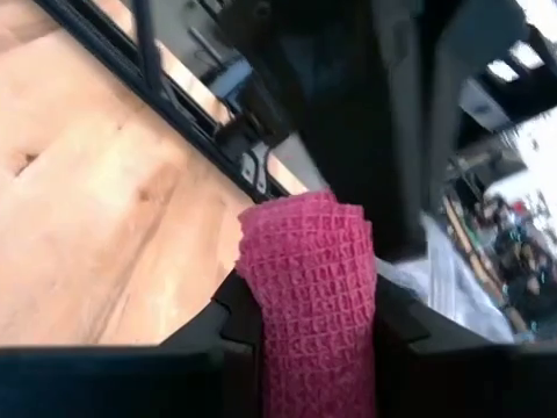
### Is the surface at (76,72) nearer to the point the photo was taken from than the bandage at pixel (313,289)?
no

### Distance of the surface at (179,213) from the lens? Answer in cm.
44.3

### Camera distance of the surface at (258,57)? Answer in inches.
4.4

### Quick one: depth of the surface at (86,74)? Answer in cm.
43.6

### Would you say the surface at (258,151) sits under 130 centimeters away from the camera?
yes

